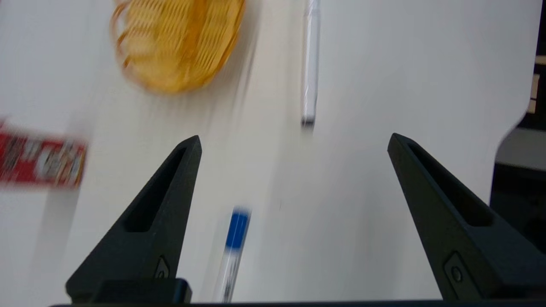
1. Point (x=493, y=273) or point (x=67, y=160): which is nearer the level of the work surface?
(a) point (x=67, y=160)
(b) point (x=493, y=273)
a
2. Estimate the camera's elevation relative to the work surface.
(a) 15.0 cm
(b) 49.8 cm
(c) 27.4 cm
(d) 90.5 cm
c
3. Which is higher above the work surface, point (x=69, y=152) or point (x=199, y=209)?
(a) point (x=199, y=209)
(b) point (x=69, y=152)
b
